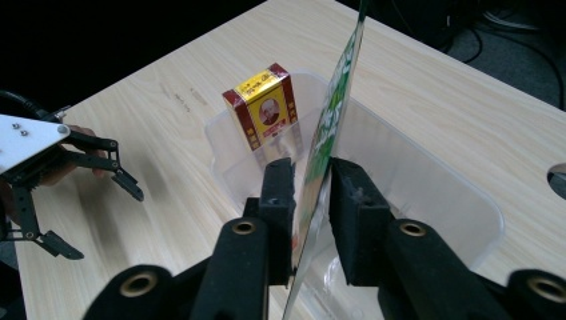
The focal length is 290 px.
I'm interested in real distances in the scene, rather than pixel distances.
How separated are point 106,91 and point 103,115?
0.059m

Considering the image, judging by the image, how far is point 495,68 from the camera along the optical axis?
1.260 m

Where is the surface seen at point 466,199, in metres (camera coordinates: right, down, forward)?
(0.138, 0.030, 0.217)

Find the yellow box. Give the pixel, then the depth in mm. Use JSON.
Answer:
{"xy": [263, 111], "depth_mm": 263}

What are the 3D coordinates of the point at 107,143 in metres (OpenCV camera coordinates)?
(-0.187, -0.018, 0.309)

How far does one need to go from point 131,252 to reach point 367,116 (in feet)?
0.957

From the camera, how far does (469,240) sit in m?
0.227

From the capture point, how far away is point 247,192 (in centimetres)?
33.2

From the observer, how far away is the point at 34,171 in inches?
10.58

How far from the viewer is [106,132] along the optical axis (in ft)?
1.431

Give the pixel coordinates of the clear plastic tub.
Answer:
[426,200]

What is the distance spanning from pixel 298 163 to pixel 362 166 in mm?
74

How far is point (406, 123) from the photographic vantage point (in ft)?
1.185

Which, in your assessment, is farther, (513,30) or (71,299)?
(513,30)

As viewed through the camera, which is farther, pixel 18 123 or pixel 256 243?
pixel 18 123

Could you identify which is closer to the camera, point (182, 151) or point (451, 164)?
point (451, 164)

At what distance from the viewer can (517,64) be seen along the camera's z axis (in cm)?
125.2

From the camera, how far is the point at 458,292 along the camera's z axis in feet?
0.164

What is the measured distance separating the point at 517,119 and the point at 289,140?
27.3 cm
